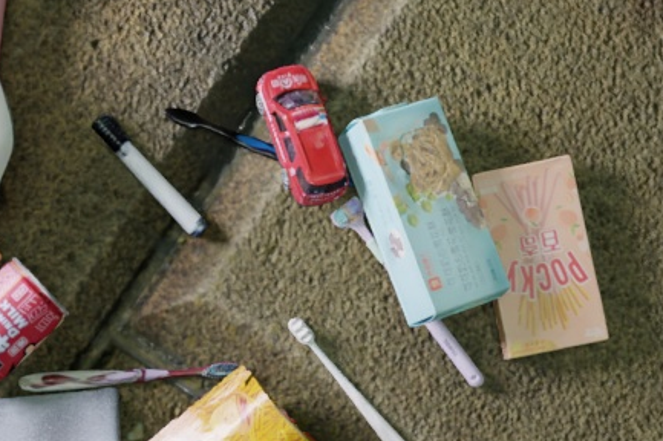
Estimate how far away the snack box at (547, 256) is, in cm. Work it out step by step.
Opposite edges: (519, 164), (556, 350)
Actual size ≈ 15.7 cm
Apparent size = √((556 - 519)² + (350 - 164)²) = 190 px
Focal length ≈ 1410 px
Depth = focal length × actual size / apparent size = 1410 × 15.7 / 190 = 116.5 cm
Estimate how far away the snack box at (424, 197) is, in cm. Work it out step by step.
Opposite edges: (382, 109), (459, 312)
Actual size ≈ 17.7 cm
Apparent size = √((459 - 382)² + (312 - 109)²) = 217 px
Depth = focal length × actual size / apparent size = 1410 × 17.7 / 217 = 115.0 cm
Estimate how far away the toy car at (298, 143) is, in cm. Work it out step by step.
Opposite edges: (279, 66), (327, 204)
Actual size ≈ 12.0 cm
Apparent size = √((327 - 279)² + (204 - 66)²) = 146 px
Depth = focal length × actual size / apparent size = 1410 × 12.0 / 146 = 115.9 cm
